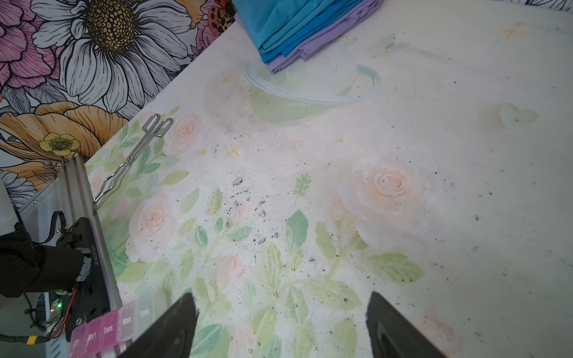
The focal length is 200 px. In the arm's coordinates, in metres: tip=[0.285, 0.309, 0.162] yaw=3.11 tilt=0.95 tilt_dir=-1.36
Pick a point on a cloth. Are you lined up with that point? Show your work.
Cloth: at (325, 36)
Going straight down, the gripper lands at: (322, 296)
Offset right in the picture ≈ 0.046 m
Offset up in the picture ≈ 0.394 m
Picture right, in the arm's axes = (cos(yaw), sin(yaw)) = (cos(3.11), sin(3.11)) = (-1.000, 0.032)
Picture up, in the arm's axes = (-sin(yaw), cos(yaw)) = (-0.032, -1.000)
Move = offset right × picture right + offset up × picture up = 0.046 × (-1.000, 0.032) + 0.394 × (-0.032, -1.000) = (-0.059, -0.393) m
Goal = tip + move = (0.285, 0.309) + (-0.059, -0.393) = (0.226, -0.084) m
Length of the move = √((-0.059)² + (-0.393)²) = 0.397 m
Lined up (within 0.02 m)? 0.397 ≥ 0.02, so no
